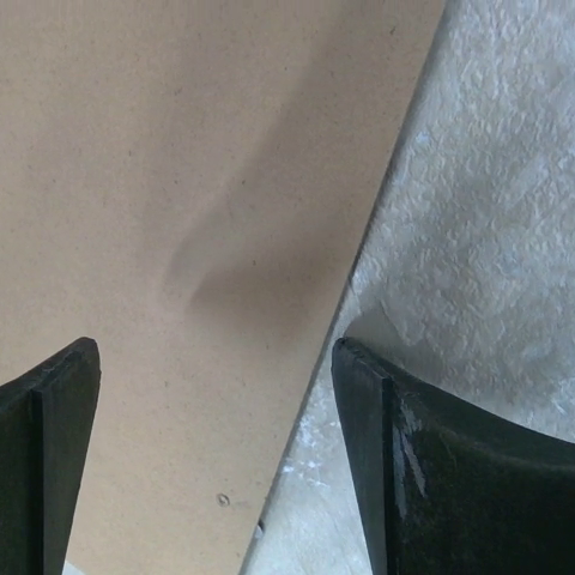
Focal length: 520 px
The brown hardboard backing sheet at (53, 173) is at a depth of 7.1 in.
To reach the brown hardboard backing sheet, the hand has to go left.
